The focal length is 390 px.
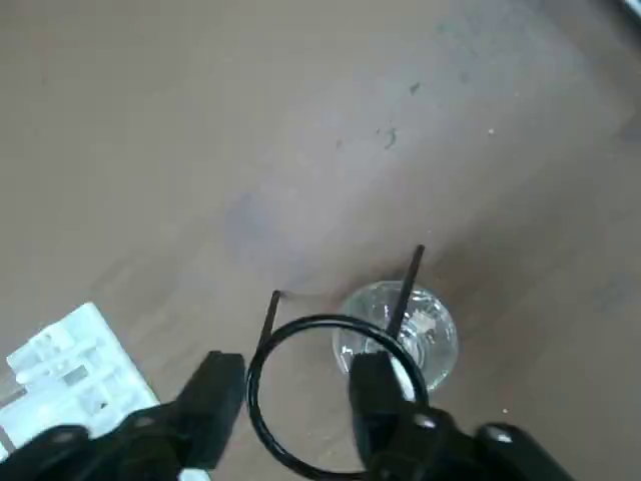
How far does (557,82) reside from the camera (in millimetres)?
243

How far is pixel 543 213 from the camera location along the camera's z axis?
0.840ft

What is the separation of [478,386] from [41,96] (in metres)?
0.407

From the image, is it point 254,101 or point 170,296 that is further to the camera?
point 170,296

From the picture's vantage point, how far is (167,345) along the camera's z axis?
1.056 feet

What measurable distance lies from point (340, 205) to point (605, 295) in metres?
0.188

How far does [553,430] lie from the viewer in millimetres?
276

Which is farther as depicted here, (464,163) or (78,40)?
(78,40)

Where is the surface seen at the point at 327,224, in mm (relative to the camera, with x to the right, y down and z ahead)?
(2, -14, 283)

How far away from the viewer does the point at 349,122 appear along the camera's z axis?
0.270 meters

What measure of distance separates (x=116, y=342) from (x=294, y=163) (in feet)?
0.708

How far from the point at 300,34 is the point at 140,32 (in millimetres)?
123

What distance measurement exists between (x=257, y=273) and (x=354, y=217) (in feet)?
0.280

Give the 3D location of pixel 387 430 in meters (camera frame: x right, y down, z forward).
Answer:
(0.017, 0.049, 0.102)

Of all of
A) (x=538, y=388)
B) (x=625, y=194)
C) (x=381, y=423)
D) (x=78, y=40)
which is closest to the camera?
(x=381, y=423)

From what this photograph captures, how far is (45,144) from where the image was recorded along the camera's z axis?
1.032ft

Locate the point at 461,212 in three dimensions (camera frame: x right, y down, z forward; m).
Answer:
(0.094, -0.022, 0.265)

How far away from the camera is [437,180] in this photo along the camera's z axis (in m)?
0.265

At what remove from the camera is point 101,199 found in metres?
0.313

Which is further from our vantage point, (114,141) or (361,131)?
(114,141)

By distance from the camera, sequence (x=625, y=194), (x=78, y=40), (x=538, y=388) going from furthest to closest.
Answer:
(x=78, y=40)
(x=538, y=388)
(x=625, y=194)

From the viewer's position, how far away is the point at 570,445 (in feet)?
0.903

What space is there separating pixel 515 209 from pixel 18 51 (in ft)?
1.302
